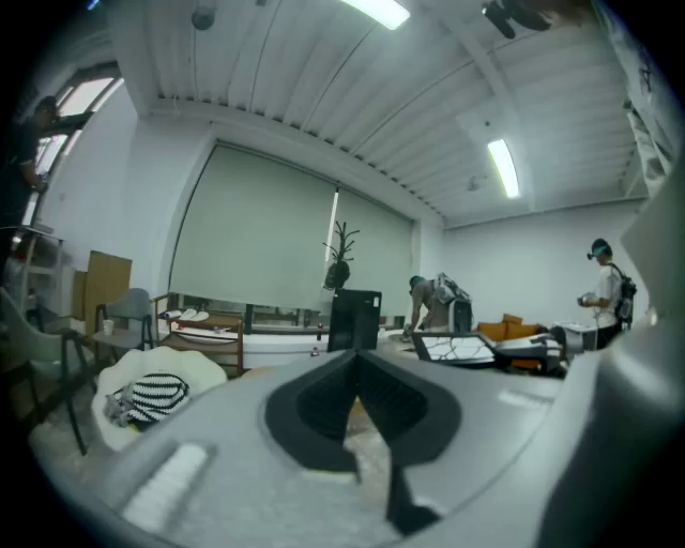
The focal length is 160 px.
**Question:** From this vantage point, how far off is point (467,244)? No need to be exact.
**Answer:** 295 cm.

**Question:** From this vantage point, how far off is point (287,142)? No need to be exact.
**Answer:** 153 cm.

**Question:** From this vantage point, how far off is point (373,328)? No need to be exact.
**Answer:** 168 cm.

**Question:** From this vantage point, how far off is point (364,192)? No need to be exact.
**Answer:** 236 cm.

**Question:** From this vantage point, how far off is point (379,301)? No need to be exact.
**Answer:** 174 cm.

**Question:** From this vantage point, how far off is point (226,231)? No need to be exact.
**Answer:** 145 cm.

